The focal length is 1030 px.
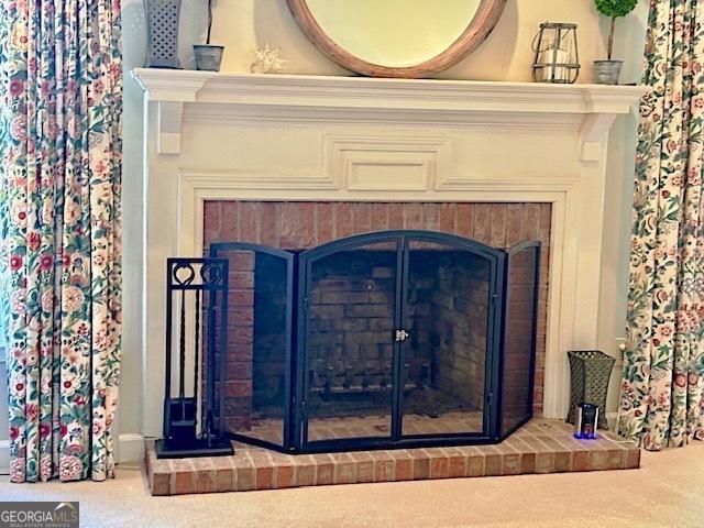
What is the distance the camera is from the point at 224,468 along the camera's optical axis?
3947 mm

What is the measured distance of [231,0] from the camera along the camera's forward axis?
408 cm

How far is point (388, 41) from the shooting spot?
4285 millimetres

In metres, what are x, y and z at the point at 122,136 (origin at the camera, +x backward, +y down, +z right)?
(-4.08, -0.51, -0.91)

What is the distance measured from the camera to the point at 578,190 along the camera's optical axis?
4.60 m

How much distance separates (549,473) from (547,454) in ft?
0.26

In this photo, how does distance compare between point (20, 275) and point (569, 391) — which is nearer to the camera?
point (20, 275)

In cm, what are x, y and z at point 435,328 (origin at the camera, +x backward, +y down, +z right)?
(-443, 28, 36)

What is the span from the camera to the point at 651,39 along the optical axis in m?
4.50

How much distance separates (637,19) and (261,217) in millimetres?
1925

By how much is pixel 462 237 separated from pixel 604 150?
2.61ft

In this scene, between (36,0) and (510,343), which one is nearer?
(36,0)

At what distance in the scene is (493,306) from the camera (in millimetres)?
4375

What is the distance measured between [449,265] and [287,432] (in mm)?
980

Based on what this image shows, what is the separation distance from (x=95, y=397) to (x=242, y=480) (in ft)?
2.17

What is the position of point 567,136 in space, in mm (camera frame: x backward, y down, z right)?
(-4551, -564, 954)

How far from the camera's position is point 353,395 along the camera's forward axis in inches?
171

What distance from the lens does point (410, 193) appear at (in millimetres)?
4355

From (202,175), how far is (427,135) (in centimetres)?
96

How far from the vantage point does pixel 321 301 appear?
4.24m
